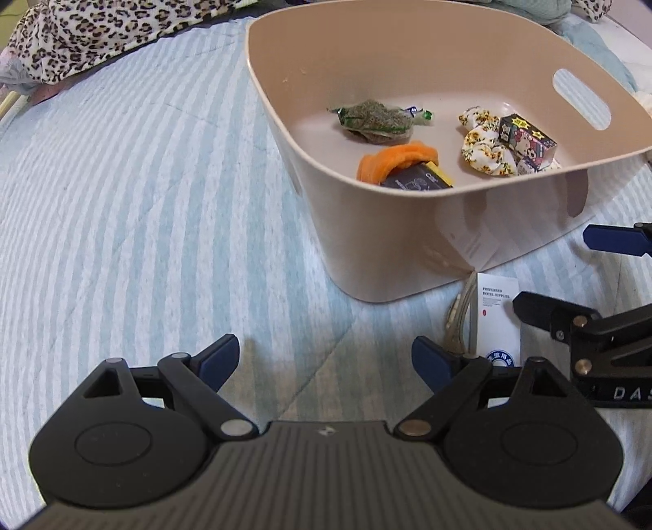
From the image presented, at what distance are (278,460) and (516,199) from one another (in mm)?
105

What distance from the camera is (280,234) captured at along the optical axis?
20.2 cm

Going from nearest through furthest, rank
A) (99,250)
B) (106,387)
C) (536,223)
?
(106,387), (536,223), (99,250)

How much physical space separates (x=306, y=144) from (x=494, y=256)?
175 mm

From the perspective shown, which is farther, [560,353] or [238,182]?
[238,182]

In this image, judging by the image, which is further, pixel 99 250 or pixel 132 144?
pixel 132 144

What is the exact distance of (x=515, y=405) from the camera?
6.0 cm

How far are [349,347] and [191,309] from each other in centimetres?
10.3

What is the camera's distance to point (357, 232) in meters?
0.105

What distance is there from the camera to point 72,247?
206 mm

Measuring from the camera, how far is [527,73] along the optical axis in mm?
226

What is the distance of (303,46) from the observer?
190 millimetres

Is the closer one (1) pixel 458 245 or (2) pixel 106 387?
(2) pixel 106 387

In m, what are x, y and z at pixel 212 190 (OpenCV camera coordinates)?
(-0.090, -0.059, 0.221)

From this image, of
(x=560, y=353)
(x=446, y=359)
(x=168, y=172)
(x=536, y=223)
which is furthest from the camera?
(x=168, y=172)

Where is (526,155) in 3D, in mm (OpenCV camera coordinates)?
(166, -92, 202)

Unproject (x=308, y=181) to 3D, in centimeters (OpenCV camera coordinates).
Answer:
(-0.6, -2.7, 9.5)

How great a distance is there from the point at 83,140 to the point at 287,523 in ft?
1.470

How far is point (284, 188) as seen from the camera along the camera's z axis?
0.219 metres

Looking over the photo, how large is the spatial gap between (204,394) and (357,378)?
4.28 inches

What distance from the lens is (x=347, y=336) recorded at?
17.4 cm

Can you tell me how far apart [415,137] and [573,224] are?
15.4 cm

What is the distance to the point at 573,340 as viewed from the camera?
0.317 feet
